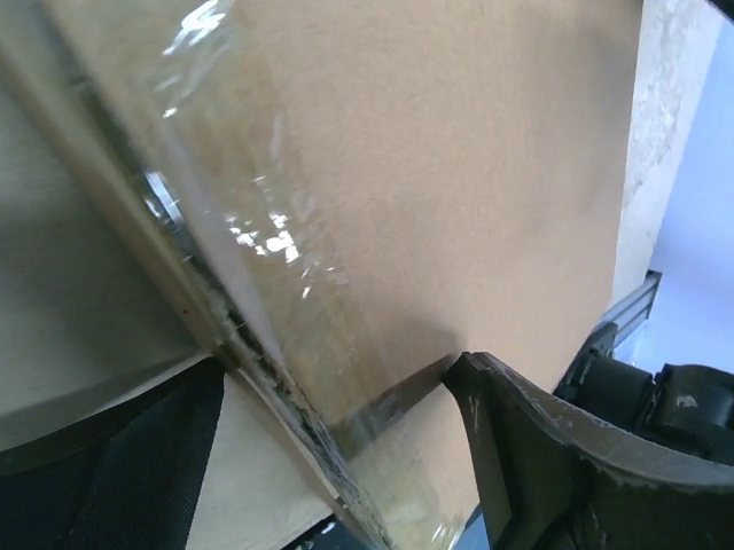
Prompt: I'd like the distance from the camera to point (124, 418). No need to be exact.
Response: around 0.10m

Prompt: I'd like the distance from the camera to point (217, 280). No need to be exact.
Response: around 0.08m

Prompt: I'd like the distance from the camera to point (327, 134). No need to be exact.
Response: around 0.09m

Prompt: I'd like the distance from the camera to point (395, 527). No need to be exact.
Response: around 0.16m

Prompt: I'd like the distance from the camera to point (112, 322). No need to be exact.
Response: around 0.14m

